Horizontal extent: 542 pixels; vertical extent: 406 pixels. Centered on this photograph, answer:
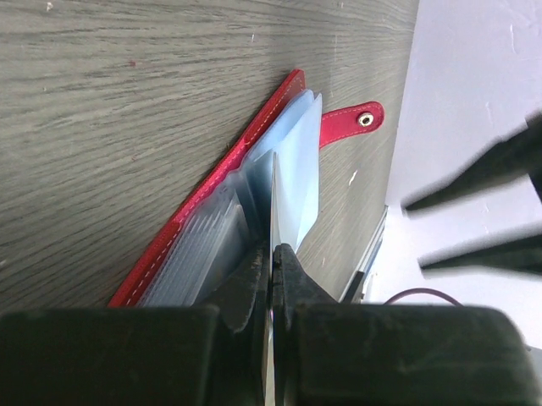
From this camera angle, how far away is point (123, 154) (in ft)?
0.305

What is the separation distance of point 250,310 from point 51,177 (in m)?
0.050

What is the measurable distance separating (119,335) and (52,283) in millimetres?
61

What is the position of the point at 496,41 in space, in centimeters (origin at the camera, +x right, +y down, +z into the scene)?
(31.5, -22.6, 50.3)

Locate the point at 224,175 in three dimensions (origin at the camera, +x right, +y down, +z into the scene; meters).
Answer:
(-0.017, -0.010, 0.135)

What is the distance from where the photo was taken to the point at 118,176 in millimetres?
93

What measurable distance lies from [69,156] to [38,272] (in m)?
0.026

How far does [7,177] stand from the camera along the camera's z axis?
0.069 meters

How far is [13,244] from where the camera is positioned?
7.2cm

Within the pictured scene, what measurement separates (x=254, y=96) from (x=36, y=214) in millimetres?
95

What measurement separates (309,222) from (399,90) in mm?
396

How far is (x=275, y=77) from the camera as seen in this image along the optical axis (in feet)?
0.527

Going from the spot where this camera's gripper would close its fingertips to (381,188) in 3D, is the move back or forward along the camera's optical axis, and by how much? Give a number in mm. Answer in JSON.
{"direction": "forward", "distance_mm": 414}

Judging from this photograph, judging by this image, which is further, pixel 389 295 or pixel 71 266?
pixel 389 295

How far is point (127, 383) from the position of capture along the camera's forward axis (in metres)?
0.030

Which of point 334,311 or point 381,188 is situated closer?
point 334,311

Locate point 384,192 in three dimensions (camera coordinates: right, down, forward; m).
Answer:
(0.188, -0.018, 0.603)

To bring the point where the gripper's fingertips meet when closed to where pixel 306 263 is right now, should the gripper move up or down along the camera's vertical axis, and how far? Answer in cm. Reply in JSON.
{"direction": "down", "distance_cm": 2.5}

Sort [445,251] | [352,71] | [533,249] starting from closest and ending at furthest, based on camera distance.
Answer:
[533,249] < [352,71] < [445,251]

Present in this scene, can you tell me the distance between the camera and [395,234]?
0.696m

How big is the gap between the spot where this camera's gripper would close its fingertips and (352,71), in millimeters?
183

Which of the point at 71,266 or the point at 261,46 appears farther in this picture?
the point at 261,46

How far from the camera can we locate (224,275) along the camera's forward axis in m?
0.123

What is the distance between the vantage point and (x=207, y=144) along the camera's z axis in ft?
0.411

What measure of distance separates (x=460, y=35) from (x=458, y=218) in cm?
29.6

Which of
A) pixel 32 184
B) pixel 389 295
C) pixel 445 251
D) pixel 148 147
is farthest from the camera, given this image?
pixel 389 295

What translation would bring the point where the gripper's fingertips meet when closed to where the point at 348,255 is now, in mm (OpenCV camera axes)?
(89, 41, 268)
